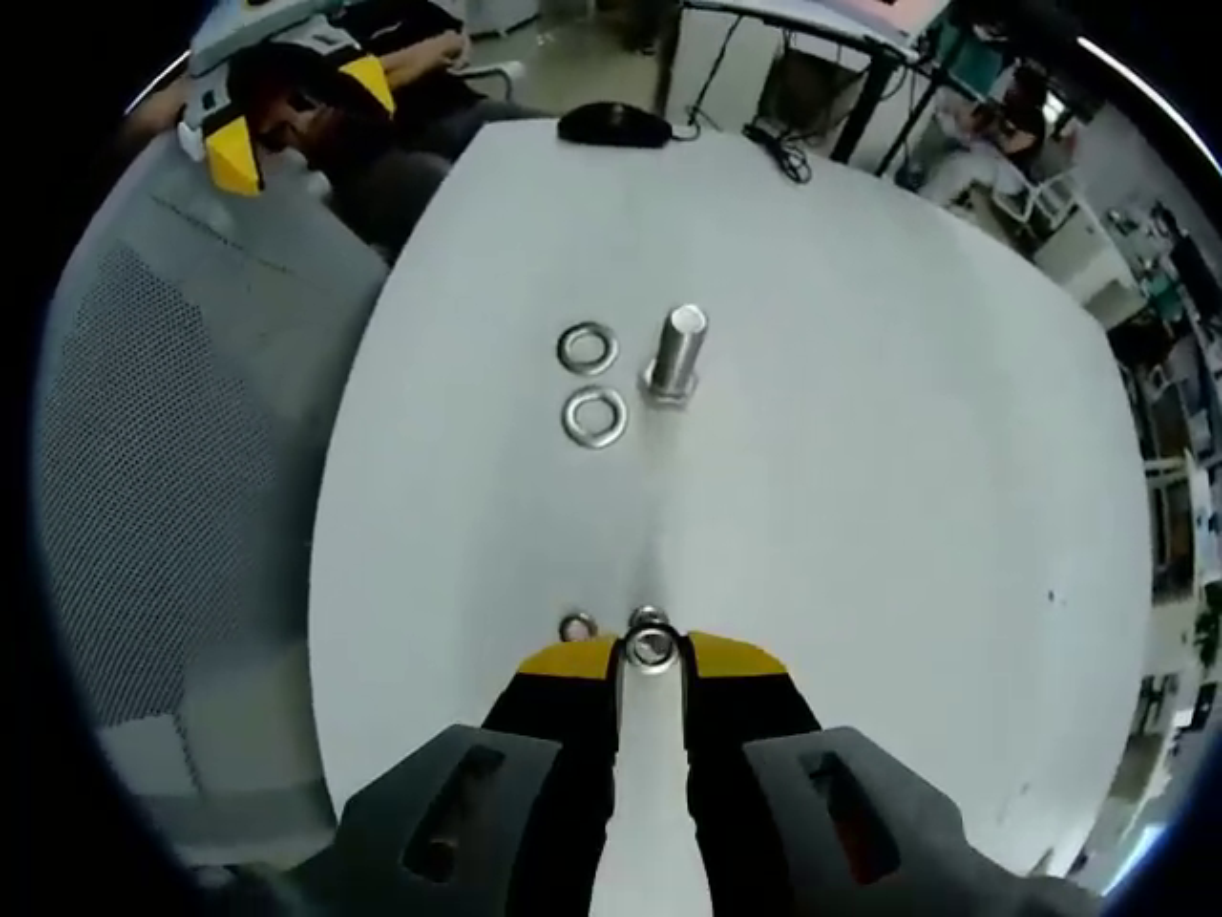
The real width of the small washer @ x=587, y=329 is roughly 3.6 centimeters.
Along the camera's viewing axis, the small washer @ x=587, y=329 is 23.9 centimeters out.
